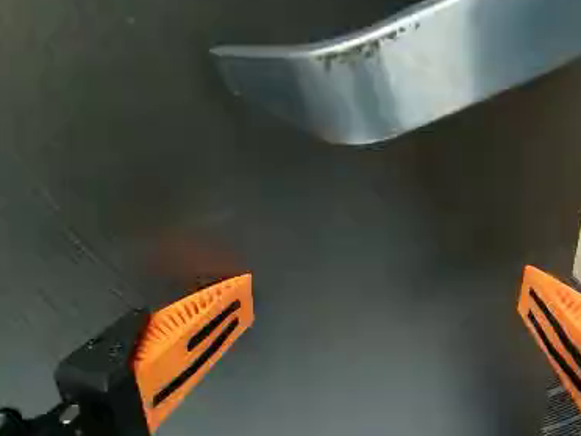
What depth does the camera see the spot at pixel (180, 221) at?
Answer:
16.2 cm
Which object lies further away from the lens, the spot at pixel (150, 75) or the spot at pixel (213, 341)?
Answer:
the spot at pixel (213, 341)
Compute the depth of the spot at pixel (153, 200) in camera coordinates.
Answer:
15.6 cm
